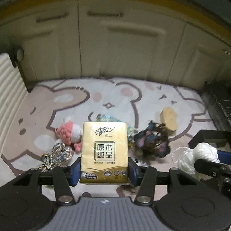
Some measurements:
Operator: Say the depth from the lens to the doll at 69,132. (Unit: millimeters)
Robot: approx. 285 millimeters
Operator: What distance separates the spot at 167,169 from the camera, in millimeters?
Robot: approx. 291 millimeters
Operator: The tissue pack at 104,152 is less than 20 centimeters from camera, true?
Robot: yes
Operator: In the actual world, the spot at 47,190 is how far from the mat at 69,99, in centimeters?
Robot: approx. 29.0 centimeters
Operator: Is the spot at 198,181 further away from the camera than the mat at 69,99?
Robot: no
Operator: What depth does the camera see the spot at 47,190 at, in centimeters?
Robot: approx. 22.6 centimeters
